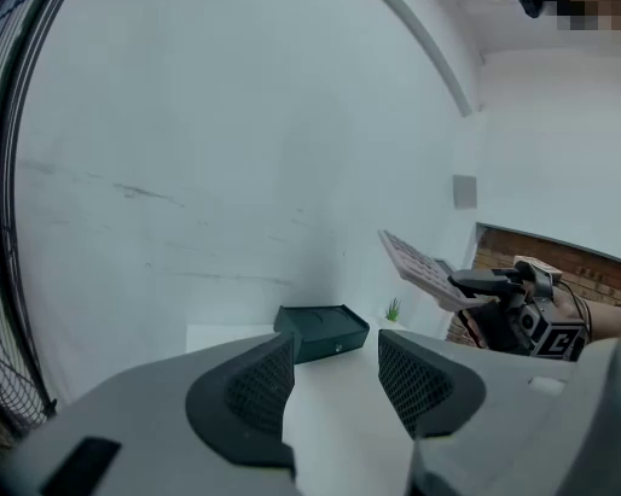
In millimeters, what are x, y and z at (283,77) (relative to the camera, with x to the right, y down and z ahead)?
(-87, -429, 360)

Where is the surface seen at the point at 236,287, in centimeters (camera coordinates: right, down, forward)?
(-19.8, 10.6, 47.5)

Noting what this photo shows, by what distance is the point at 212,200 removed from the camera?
0.393 metres

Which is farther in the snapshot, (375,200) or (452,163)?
(452,163)

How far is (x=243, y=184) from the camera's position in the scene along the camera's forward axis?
0.413m

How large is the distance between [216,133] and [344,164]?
35.9cm

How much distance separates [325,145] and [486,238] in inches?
52.56

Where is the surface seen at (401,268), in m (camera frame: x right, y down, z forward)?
(0.092, 0.022, 0.170)

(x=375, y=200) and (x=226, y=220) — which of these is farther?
(x=375, y=200)

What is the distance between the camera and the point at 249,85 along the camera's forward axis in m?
0.337

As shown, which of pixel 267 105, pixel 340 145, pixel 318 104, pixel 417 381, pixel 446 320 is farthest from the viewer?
pixel 446 320

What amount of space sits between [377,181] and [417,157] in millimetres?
293

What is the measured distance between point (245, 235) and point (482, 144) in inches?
59.93

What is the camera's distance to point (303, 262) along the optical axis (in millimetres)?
548

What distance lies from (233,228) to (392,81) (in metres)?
0.767

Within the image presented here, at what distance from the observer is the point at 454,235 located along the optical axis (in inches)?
38.10

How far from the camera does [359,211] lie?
1.947ft

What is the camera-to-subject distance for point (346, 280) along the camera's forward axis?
0.654 metres

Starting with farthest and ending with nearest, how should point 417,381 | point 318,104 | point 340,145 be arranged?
point 340,145
point 318,104
point 417,381

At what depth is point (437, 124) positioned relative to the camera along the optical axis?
0.682 m

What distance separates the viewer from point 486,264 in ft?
3.083

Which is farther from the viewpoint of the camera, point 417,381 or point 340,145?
point 340,145

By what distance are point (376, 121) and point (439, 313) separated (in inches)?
48.26
